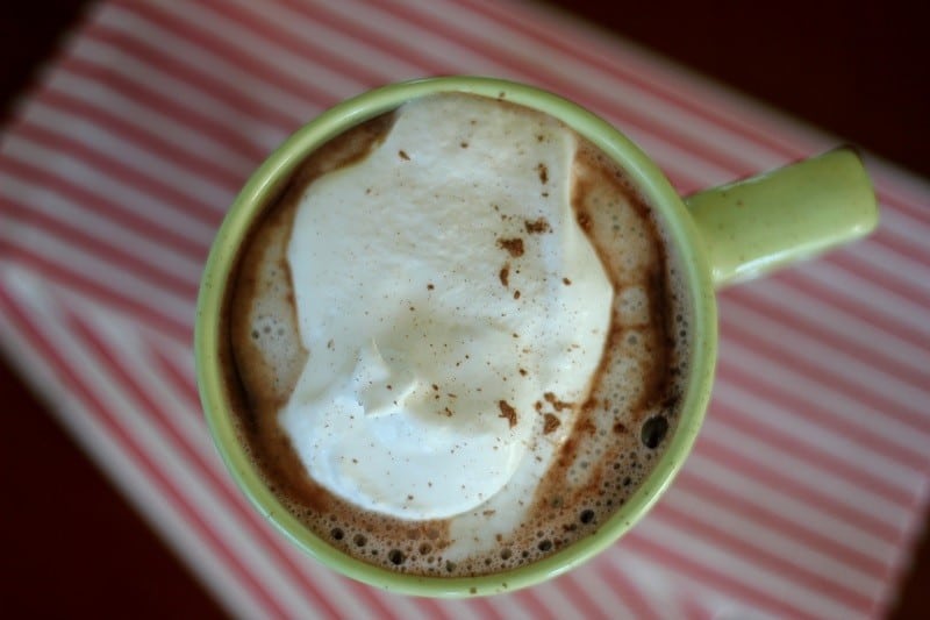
Let's figure out how wide the hot chocolate is.
=> 8 cm
How much is the width of the green mug?
=> 8 cm
Tell me if the mug handle is wider than 3.1 cm.
=> no
Sanity check: how long is the green mug really?
=> 12 cm
What's the spatial distance between the hot chocolate @ (x=455, y=339) and the mug handle @ (x=785, y=214)?
=> 6 cm
For this image, determine the depth of the mug handle.
=> 25 cm
